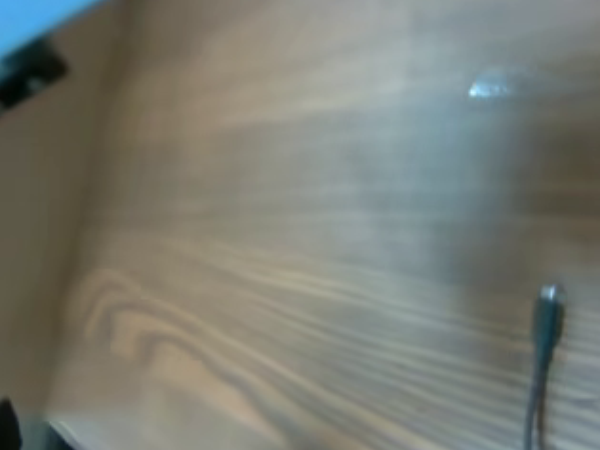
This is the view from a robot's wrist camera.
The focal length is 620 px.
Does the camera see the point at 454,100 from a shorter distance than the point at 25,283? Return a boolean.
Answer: true
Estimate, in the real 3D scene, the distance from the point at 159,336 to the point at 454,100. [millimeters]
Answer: 430 mm
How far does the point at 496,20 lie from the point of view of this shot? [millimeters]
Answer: 389 mm
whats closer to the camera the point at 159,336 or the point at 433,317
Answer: the point at 433,317
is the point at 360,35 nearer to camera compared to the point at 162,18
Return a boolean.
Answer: true
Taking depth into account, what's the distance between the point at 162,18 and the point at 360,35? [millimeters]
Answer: 452 mm
